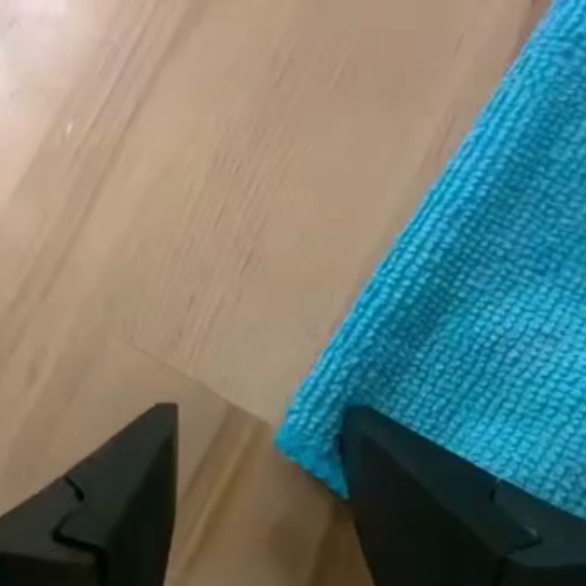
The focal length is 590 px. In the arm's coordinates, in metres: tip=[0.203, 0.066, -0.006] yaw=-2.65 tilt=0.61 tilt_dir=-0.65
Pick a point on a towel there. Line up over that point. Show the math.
Towel there: at (312, 445)
Where the gripper would land: (272, 434)
Error right in the image ≈ 0.007 m
Error up in the image ≈ -0.002 m
Image right, in the arm's axes = (cos(yaw), sin(yaw)) = (cos(-2.65), sin(-2.65)) = (-0.882, -0.472)
Image up, in the arm's axes = (-sin(yaw), cos(yaw)) = (0.472, -0.882)
Move = error right · image right + error up · image up = 0.007 · (-0.882, -0.472) + (-0.002) · (0.472, -0.882) = (-0.007, -0.002) m
New position = tip + move = (0.203, 0.066) + (-0.007, -0.002) = (0.196, 0.064) m
Distance to move = √((-0.007)² + (-0.002)²) = 0.007 m
Lined up already (within 0.02 m)? 0.007 < 0.02, so yes
